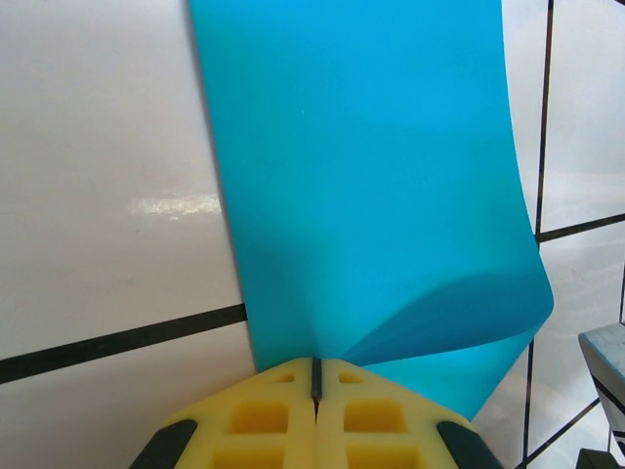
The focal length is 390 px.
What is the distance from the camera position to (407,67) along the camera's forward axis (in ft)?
0.337

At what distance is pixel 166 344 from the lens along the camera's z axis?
76 millimetres

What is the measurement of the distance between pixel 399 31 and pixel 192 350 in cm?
9.2

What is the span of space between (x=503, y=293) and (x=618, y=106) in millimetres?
119

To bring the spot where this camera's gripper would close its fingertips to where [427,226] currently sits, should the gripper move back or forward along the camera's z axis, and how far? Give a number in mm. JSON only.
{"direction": "forward", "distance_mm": 23}

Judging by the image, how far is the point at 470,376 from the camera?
0.452 feet

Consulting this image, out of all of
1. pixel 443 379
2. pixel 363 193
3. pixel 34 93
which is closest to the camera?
pixel 34 93

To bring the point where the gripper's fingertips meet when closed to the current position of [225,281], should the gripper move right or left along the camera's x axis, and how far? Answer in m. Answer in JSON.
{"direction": "left", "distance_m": 0.019}

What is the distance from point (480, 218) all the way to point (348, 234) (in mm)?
58

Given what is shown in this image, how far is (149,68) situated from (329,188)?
4.6 cm

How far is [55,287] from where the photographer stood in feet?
0.211

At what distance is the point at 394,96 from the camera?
0.101 m

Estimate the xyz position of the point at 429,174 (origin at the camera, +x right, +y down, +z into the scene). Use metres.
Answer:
(0.035, -0.018, 0.114)

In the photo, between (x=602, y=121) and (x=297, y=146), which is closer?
(x=297, y=146)

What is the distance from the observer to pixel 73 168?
64 millimetres

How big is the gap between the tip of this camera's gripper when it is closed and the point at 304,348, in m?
0.008

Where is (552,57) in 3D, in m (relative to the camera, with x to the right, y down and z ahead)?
(0.091, -0.068, 0.144)

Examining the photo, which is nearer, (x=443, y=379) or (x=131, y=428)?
(x=131, y=428)

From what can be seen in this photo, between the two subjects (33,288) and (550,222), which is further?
(550,222)

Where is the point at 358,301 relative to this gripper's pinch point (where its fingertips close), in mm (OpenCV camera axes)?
(12, -17, 10)

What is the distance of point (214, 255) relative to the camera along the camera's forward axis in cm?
7.9

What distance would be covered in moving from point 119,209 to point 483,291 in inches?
4.72

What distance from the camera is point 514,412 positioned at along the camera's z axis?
15.8 cm

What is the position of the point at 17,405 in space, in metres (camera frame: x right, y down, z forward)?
(-0.048, 0.028, 0.063)

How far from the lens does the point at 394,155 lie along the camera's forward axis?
10.5 centimetres

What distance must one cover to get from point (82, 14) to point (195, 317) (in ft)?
0.186

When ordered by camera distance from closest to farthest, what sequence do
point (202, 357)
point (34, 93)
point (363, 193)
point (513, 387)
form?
point (34, 93)
point (202, 357)
point (363, 193)
point (513, 387)
